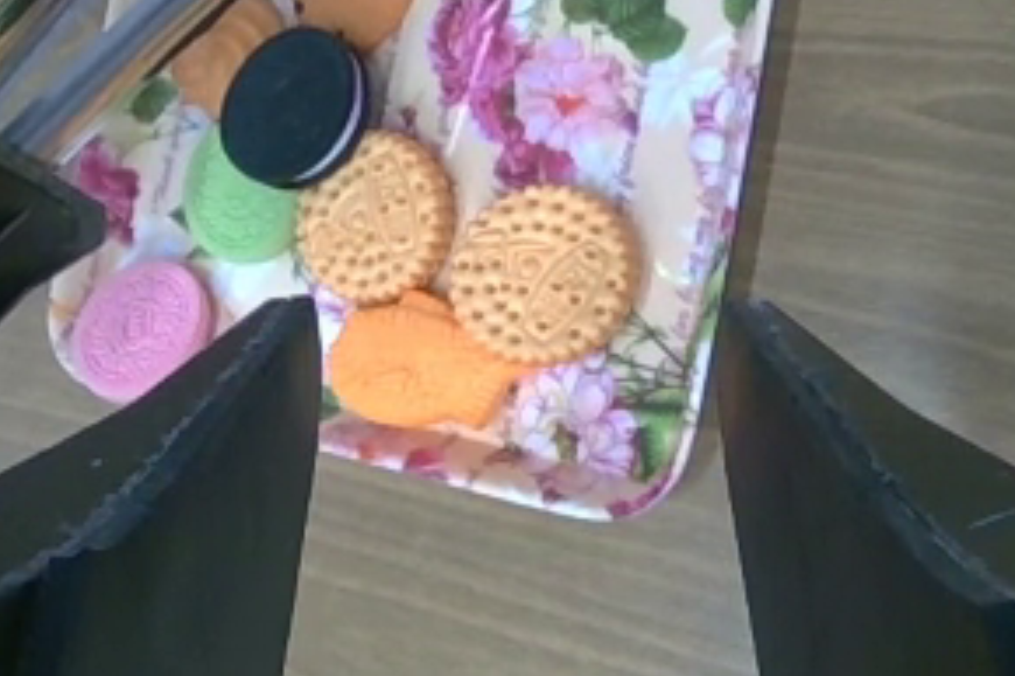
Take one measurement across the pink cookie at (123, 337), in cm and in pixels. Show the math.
Actual size: about 4.4 cm
Endpoints: (80, 372), (198, 278)
Size in pixels = sqrt((198 - 80)^2 + (372 - 278)^2) = 151 px
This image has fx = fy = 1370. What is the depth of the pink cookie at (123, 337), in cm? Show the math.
Distance = focal length * actual size / size in pixels = 1370 * 4.4 / 151 = 39.9 cm
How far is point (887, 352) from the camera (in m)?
0.322
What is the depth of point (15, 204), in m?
0.308
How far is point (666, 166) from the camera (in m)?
0.351
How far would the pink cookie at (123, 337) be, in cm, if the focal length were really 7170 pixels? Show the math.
Distance = focal length * actual size / size in pixels = 7170 * 4.4 / 151 = 208.9 cm
